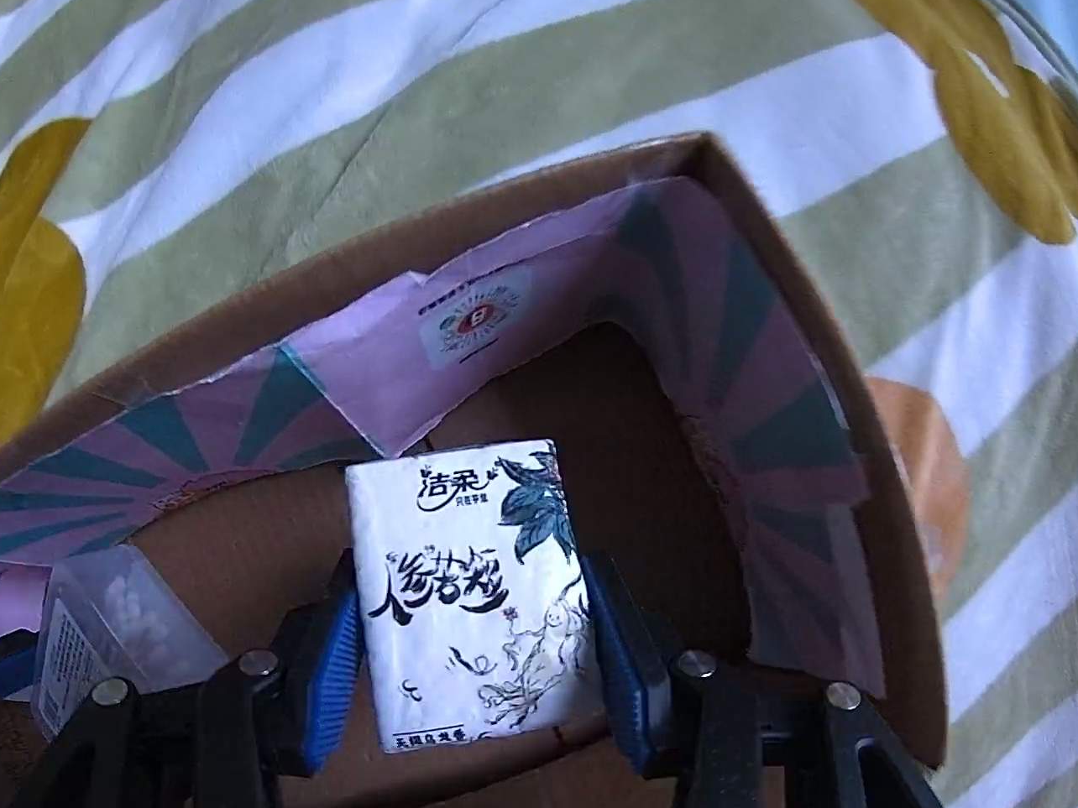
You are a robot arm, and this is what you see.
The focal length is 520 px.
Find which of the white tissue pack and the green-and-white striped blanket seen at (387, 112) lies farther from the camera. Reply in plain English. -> The green-and-white striped blanket is further.
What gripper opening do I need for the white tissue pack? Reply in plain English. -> It's about 4.6 cm across.
